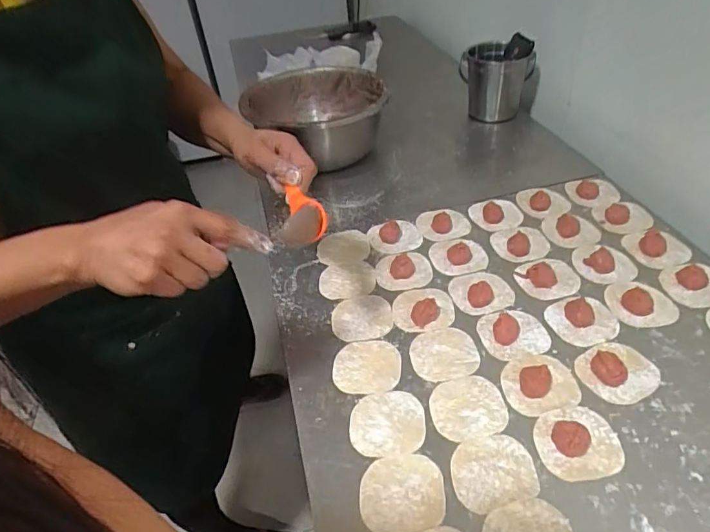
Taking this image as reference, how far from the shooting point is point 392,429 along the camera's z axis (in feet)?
1.730

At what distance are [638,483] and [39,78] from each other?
2.219ft

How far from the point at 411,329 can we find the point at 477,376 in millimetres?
106

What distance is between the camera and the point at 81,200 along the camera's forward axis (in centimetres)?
48.0

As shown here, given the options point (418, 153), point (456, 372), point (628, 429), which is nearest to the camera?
point (628, 429)

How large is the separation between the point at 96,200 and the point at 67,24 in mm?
185

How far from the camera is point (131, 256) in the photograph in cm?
37.7

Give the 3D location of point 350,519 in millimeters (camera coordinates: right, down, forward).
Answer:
(-5, 242, 462)

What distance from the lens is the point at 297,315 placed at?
0.669m

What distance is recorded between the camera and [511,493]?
0.462 meters

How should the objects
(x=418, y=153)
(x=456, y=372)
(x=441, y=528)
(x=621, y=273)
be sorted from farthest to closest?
(x=418, y=153) > (x=621, y=273) > (x=456, y=372) > (x=441, y=528)

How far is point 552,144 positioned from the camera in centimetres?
86.7

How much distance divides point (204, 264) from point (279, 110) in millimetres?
734

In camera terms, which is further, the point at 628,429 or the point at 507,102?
the point at 507,102

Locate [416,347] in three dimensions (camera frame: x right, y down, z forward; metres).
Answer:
(0.077, 0.101, 0.605)

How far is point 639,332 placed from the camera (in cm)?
59.3

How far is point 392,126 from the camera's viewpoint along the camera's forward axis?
1.089 metres

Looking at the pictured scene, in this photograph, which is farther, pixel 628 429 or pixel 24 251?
pixel 628 429

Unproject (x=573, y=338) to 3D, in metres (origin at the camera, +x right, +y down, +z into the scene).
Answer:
(0.269, 0.090, 0.596)

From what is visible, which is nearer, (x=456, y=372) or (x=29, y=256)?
(x=29, y=256)

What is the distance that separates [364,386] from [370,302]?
0.463 ft

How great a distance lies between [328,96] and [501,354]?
726 mm

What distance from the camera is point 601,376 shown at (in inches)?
21.35
